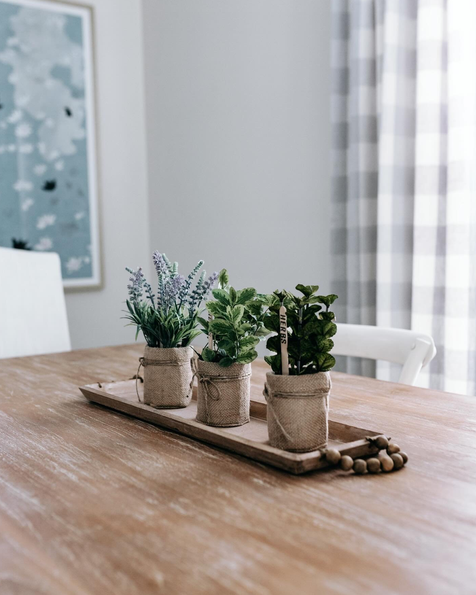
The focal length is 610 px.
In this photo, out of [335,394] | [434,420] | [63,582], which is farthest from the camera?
[335,394]

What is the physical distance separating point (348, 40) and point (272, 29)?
1.58ft

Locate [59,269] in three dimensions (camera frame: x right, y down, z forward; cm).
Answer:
(-59, -9, 199)

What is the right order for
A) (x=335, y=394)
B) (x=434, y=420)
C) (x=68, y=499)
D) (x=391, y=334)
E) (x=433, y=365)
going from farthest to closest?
(x=433, y=365) → (x=391, y=334) → (x=335, y=394) → (x=434, y=420) → (x=68, y=499)

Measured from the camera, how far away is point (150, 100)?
324cm

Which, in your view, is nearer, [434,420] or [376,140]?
[434,420]

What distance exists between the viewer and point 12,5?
9.10 feet

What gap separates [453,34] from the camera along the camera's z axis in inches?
73.8

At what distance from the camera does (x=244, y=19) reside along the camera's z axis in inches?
105

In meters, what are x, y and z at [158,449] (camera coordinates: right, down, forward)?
(-0.10, 0.20, 0.80)

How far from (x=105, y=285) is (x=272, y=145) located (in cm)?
117

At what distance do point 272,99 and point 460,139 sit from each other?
96 cm

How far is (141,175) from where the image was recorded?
10.8 feet

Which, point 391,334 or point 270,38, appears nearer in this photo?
point 391,334

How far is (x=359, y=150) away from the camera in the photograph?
7.01 feet

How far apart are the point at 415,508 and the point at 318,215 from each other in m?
1.93

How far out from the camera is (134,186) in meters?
3.26

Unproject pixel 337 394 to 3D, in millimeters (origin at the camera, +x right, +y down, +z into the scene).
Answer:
(185, 180, 1121)

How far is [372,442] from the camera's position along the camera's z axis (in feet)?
2.45

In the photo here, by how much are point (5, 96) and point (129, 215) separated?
2.74 feet

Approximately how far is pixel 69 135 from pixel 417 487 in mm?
2718

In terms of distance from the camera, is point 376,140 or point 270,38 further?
point 270,38

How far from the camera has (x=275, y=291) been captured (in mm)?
757
